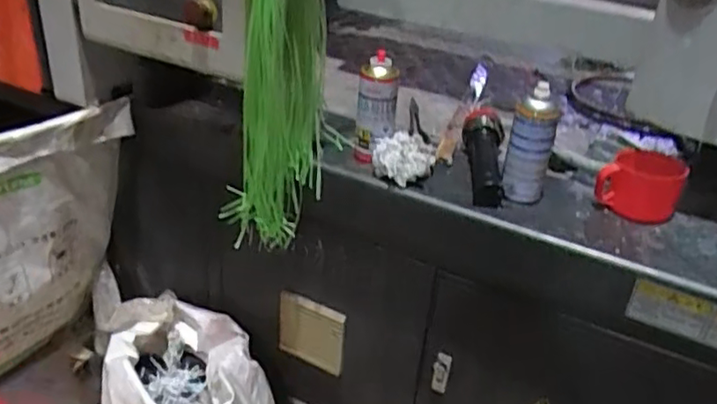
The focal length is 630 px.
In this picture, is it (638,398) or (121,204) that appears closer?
(638,398)

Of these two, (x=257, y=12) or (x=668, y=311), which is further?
(x=257, y=12)

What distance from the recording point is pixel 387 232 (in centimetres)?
104.3

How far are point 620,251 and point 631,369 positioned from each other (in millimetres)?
223

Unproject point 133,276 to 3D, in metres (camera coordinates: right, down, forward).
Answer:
(-0.555, 0.184, 1.563)

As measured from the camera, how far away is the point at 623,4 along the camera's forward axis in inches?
47.84

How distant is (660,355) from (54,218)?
1.083 metres

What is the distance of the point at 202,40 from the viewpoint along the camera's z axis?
1019mm

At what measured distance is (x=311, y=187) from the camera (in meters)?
1.069

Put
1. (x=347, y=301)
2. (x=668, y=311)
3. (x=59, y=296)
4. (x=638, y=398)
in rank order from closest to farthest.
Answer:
1. (x=668, y=311)
2. (x=638, y=398)
3. (x=347, y=301)
4. (x=59, y=296)

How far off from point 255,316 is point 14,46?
2.480 ft

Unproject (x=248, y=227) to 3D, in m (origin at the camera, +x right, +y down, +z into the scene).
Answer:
(-0.193, 0.044, 1.116)

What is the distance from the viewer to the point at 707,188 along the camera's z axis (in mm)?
1037

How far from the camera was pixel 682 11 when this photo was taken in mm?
838

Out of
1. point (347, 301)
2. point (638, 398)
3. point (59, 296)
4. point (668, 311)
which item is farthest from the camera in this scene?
point (59, 296)

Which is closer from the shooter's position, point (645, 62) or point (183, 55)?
point (645, 62)

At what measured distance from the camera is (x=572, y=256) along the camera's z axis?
88.6 centimetres

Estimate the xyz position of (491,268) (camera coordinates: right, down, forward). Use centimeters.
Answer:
(20.6, 10.2, 97.6)

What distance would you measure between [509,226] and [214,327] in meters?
0.755

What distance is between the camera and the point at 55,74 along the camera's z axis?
125.2 centimetres

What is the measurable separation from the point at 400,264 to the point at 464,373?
247mm

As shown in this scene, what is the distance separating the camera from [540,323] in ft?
3.273

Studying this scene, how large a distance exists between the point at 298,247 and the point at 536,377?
47.9 cm
